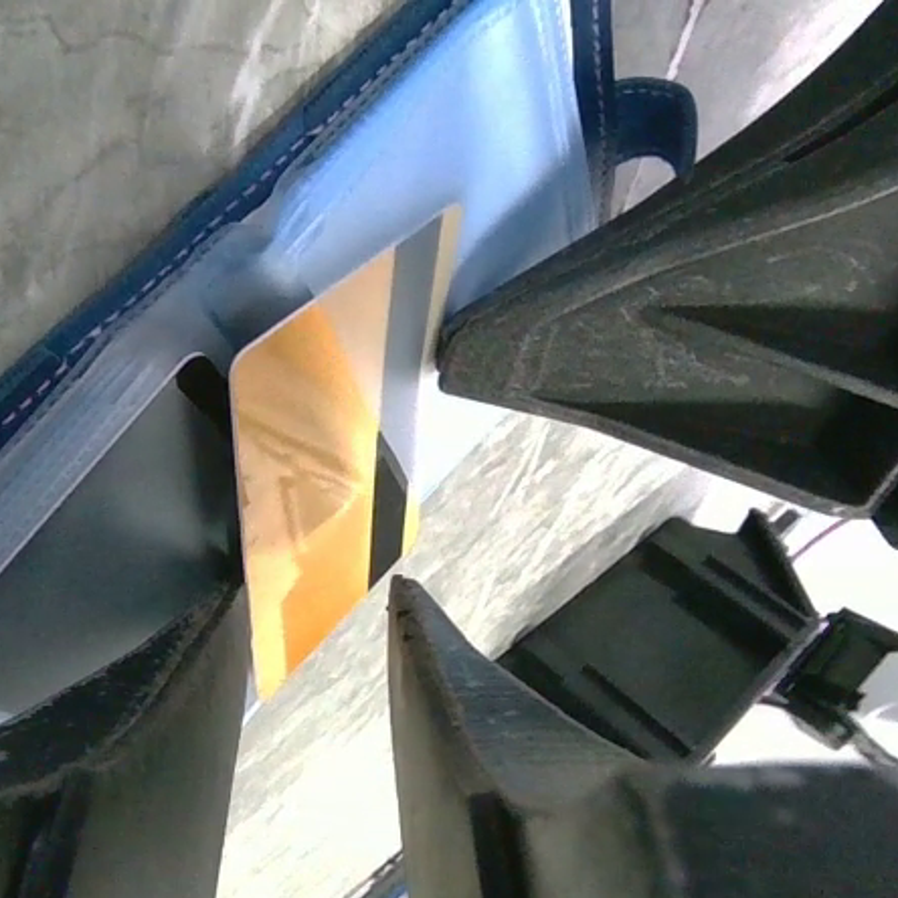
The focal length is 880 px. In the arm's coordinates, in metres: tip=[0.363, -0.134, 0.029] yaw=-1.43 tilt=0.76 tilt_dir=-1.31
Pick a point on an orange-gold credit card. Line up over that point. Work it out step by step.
Orange-gold credit card: pixel (324, 379)
Going straight down, the gripper lands at: (287, 569)
Error right in the picture: about 0.012 m
Error up in the picture: about 0.034 m
Picture right, in the arm's axes = (cos(yaw), sin(yaw)) = (cos(-1.43), sin(-1.43)) = (0.140, -0.990)
Picture up, in the arm's axes = (-sin(yaw), cos(yaw)) = (0.990, 0.140)
Move = error right * picture right + error up * picture up = 0.012 * (0.140, -0.990) + 0.034 * (0.990, 0.140) = (0.035, -0.007) m
Goal = tip + move = (0.363, -0.134) + (0.035, -0.007) = (0.398, -0.141) m
Distance to move = sqrt(0.035^2 + (-0.007)^2) = 0.036 m
Lined up before the move (within 0.02 m)? 0.036 >= 0.02, so no
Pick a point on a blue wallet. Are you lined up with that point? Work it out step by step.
Blue wallet: pixel (474, 116)
Going straight down, the gripper lands at: (287, 569)
Error right in the picture: about 0.044 m
Error up in the picture: about 0.066 m
Picture right, in the arm's axes = (cos(yaw), sin(yaw)) = (cos(-1.43), sin(-1.43)) = (0.140, -0.990)
Picture up, in the arm's axes = (-sin(yaw), cos(yaw)) = (0.990, 0.140)
Move = error right * picture right + error up * picture up = 0.044 * (0.140, -0.990) + 0.066 * (0.990, 0.140) = (0.072, -0.034) m
Goal = tip + move = (0.363, -0.134) + (0.072, -0.034) = (0.435, -0.168) m
Distance to move = sqrt(0.072^2 + (-0.034)^2) = 0.080 m
Lined up (within 0.02 m)? 0.080 >= 0.02, so no
